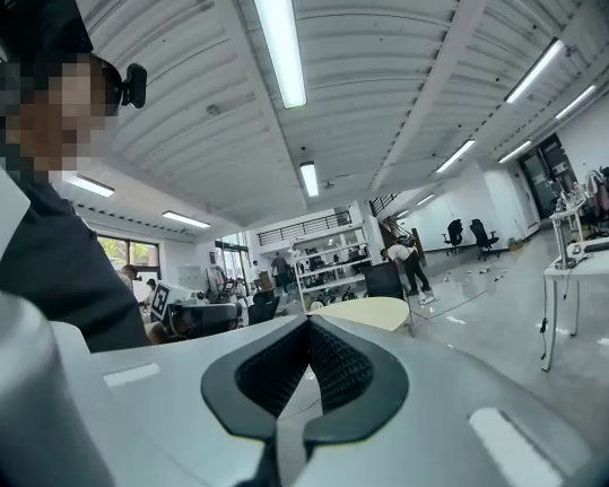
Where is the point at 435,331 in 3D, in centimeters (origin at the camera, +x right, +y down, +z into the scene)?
(162.3, 113.1, 169.7)

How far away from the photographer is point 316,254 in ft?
13.295

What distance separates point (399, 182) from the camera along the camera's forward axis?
4352 mm

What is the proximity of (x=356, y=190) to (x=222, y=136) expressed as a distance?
3.654 m

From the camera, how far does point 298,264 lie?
4214 millimetres

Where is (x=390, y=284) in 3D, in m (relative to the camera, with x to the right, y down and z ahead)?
(1.171, 0.570, 2.166)

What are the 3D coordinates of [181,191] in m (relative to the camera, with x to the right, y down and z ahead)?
(-2.125, -0.864, 2.487)

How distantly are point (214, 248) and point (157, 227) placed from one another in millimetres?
1672

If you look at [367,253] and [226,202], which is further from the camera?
[367,253]

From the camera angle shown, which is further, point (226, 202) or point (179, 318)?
point (226, 202)

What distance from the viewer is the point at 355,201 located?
4383 mm

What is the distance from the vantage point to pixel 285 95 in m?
1.067

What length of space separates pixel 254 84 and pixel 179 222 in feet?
13.178

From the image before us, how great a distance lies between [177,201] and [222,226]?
7.035 ft

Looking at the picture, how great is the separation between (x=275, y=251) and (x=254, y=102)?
4.088 meters

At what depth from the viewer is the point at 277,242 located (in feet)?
16.803

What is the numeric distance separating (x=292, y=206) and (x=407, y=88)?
359.9 cm

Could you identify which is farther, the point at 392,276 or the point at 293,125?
the point at 392,276

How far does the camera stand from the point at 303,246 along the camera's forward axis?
4.378m

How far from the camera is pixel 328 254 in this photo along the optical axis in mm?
4198

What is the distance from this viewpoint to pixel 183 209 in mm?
3228

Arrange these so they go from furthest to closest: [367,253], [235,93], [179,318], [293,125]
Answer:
[367,253], [293,125], [235,93], [179,318]

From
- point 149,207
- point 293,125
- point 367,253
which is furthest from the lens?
point 367,253
